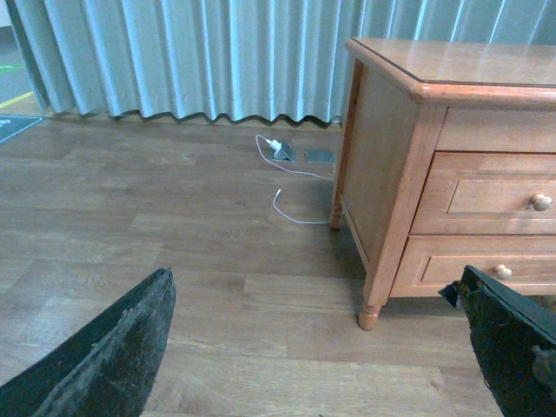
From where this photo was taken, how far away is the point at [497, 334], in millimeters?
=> 83mm.
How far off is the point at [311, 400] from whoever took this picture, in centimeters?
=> 60.2cm.
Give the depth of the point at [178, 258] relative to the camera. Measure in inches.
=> 35.7in.
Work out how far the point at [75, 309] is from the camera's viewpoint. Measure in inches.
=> 29.8in.
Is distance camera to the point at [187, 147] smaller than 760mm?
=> No.
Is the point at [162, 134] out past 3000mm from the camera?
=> No.
